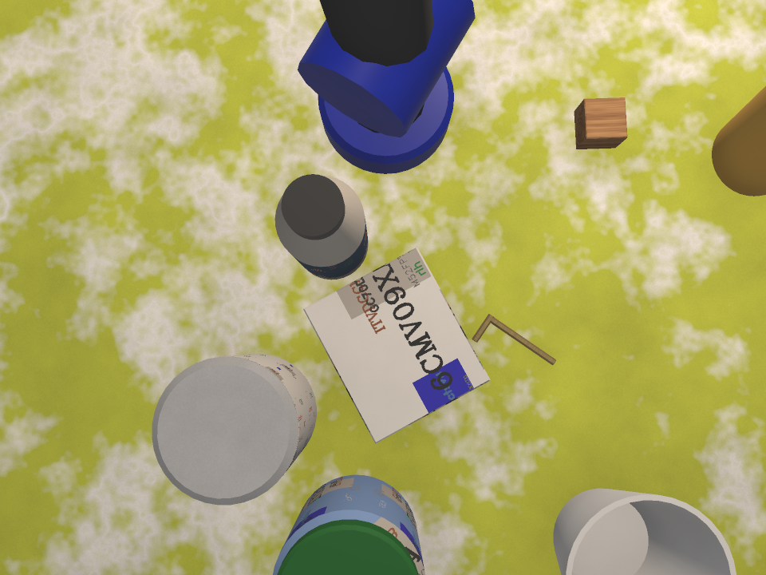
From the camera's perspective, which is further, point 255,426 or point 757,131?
point 757,131

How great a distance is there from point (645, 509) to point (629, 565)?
0.042 meters

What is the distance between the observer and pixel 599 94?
0.495m

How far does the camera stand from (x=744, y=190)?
47.8cm

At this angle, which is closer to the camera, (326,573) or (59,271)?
(326,573)

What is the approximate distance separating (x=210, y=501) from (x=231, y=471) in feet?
0.061

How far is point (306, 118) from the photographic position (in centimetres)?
49.4

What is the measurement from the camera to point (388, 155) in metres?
0.456

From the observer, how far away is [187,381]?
0.371 metres

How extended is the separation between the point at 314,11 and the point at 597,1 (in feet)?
0.626

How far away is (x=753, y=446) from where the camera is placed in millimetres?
477

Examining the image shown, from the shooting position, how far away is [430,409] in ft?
1.470

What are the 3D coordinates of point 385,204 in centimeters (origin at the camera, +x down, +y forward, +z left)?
(-5.5, 48.9, -0.2)

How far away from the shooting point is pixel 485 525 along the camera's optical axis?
1.552 ft

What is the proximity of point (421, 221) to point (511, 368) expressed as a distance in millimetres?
112

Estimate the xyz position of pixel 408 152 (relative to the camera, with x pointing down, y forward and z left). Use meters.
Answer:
(-0.083, 0.457, -0.016)
